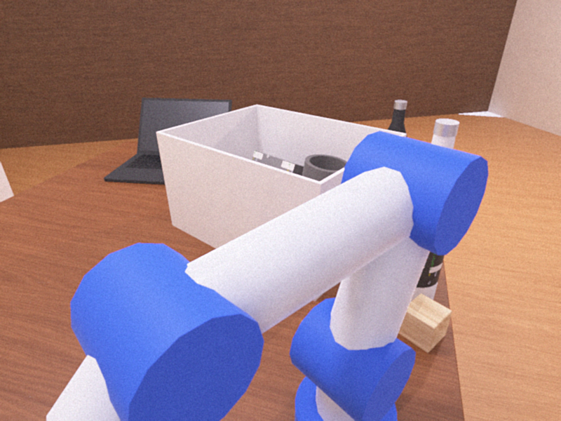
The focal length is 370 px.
Input: How far into the scene is point (x=81, y=313), counting from the camera (centimetres)?
Output: 23.0 cm, roughly.
Input: Quick sanity check: the block near (x=425, y=322) more than 90 cm out from the camera? Answer yes or no.
Output: no
Input: Which is closer to the camera if you compare point (x=469, y=181) and point (x=273, y=129)?
Output: Point (x=469, y=181), I think.
Input: Is point (x=34, y=251) more remote from the camera than point (x=444, y=144)? Answer yes or no.
Output: yes
Input: Which object lies further away from the lens, point (x=325, y=125) or point (x=418, y=189)?
Output: Point (x=325, y=125) is farther.
